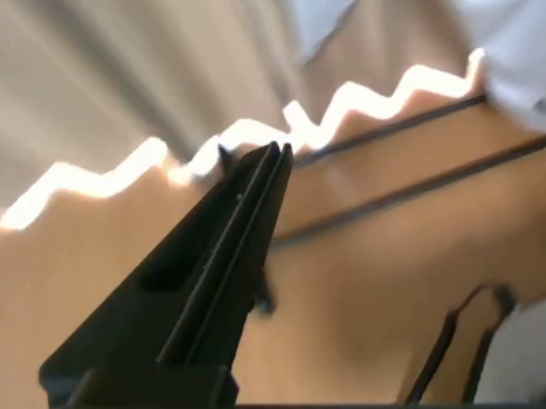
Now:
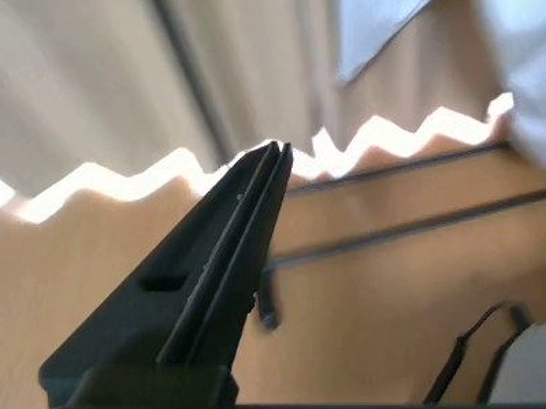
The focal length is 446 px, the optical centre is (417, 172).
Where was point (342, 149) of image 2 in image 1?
[318, 123]
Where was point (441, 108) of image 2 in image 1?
[416, 66]
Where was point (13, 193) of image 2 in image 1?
out of view
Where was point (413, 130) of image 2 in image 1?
[389, 94]
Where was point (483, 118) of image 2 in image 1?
[462, 73]
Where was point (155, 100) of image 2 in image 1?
[108, 99]
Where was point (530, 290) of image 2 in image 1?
[518, 249]
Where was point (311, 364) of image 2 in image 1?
[311, 342]
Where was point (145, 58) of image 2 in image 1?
[84, 60]
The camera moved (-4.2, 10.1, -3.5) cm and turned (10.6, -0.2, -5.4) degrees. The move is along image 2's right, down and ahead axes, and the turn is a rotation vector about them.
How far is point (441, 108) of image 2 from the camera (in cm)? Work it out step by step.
In image 1: (416, 66)
Lens distortion: small
Without the rotation = (416, 66) rotated by (-10.6, 0.2, 5.4) degrees = (423, 151)
Shift in y = 151 − 108 = 43 px
Pixels from centre = 151 − 172 = -21 px
Depth = (focal length × move down − pixels from centre × move ahead) ÷ shift = (446 × 10.1 − (-21) × (-3.5)) ÷ 43 = (4504.6 − 73.5) ÷ 43 = 4431.1 ÷ 43 = 103.0 cm
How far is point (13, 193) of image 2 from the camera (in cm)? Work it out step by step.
In image 1: out of view, so can't triangulate
Depth ≈ 90.1 cm
